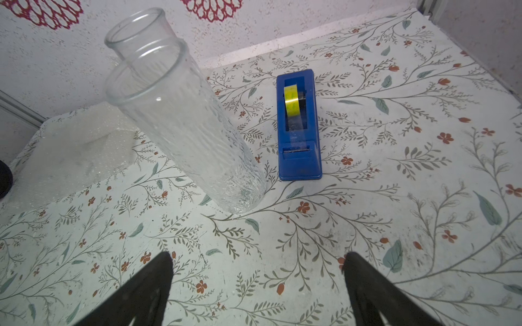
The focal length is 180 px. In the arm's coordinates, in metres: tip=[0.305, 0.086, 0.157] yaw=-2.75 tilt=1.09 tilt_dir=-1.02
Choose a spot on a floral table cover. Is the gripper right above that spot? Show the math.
Floral table cover: pixel (414, 199)
Spot straight below the gripper: (296, 281)
Error right in the picture ≈ 0.149 m
Error up in the picture ≈ 0.077 m
Picture right, in the arm's axes = (cos(yaw), sin(yaw)) = (cos(-2.75), sin(-2.75)) = (-0.924, -0.382)
Picture up, in the arm's axes = (-sin(yaw), cos(yaw)) = (0.382, -0.924)
Move = error right × picture right + error up × picture up = 0.149 × (-0.924, -0.382) + 0.077 × (0.382, -0.924) = (-0.108, -0.128) m
New position = tip + move = (0.305, 0.086) + (-0.108, -0.128) = (0.197, -0.042) m
Distance to move = √((-0.108)² + (-0.128)²) = 0.167 m
Lined up (within 0.02 m)? 0.167 ≥ 0.02, so no
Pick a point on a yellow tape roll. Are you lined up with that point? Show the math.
Yellow tape roll: pixel (291, 90)
Spot straight below the gripper: (296, 281)
Error right in the picture ≈ 0.026 m, after correcting for the viewing angle (in raw pixels, the point is left of the landing spot)
Error up in the picture ≈ 0.207 m
Picture right, in the arm's axes = (cos(yaw), sin(yaw)) = (cos(-2.75), sin(-2.75)) = (-0.924, -0.382)
Picture up, in the arm's axes = (-sin(yaw), cos(yaw)) = (0.382, -0.924)
Move = error right × picture right + error up × picture up = 0.026 × (-0.924, -0.382) + 0.207 × (0.382, -0.924) = (0.055, -0.201) m
New position = tip + move = (0.305, 0.086) + (0.055, -0.201) = (0.360, -0.115) m
Distance to move = √(0.055² + (-0.201)²) = 0.208 m
Lined up (within 0.02 m)? 0.208 ≥ 0.02, so no
